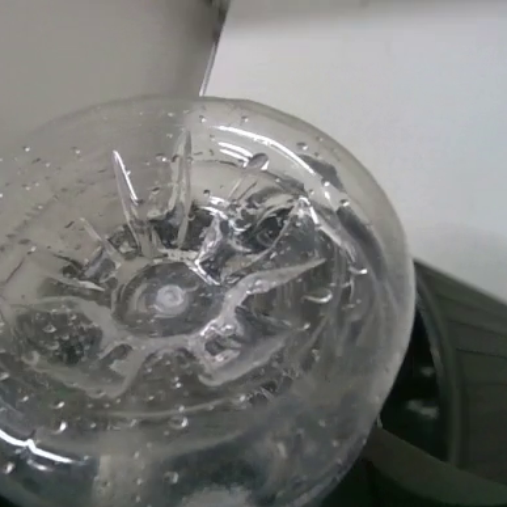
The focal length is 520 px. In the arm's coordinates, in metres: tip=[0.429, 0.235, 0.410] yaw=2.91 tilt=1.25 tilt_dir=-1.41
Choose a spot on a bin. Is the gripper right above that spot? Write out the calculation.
Bin: pixel (488, 380)
Where the gripper would land: (496, 398)
Gap right in the image ≈ 0.004 m
Gap up in the image ≈ 0.008 m
Image right, in the arm's axes = (cos(yaw), sin(yaw)) = (cos(2.91), sin(2.91)) = (-0.973, 0.230)
Image up, in the arm's axes = (-sin(yaw), cos(yaw)) = (-0.230, -0.973)
Move = gap right · image right + gap up · image up = 0.004 · (-0.973, 0.230) + 0.008 · (-0.230, -0.973) = (-0.006, -0.007) m
New position = tip + move = (0.429, 0.235) + (-0.006, -0.007) = (0.423, 0.228) m
Distance to move = √((-0.006)² + (-0.007)²) = 0.009 m
Lined up (within 0.02 m)? 0.009 < 0.02, so yes
